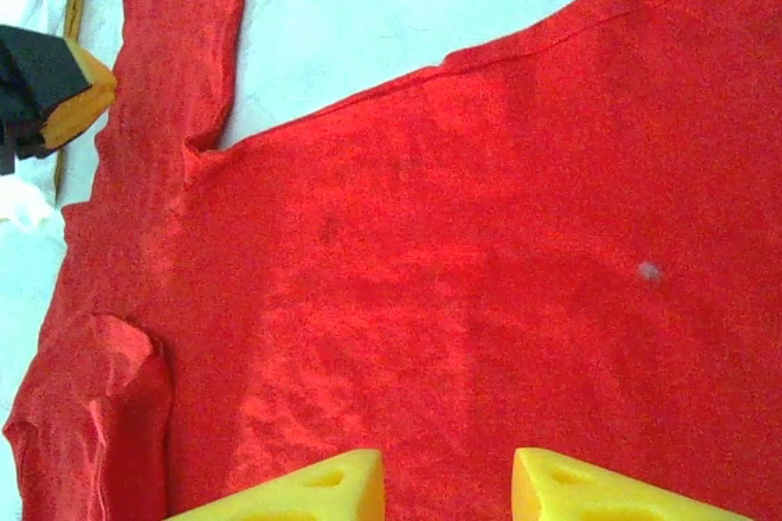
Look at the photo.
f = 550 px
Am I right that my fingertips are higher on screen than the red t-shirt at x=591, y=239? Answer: no
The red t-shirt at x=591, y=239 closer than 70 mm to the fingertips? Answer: no
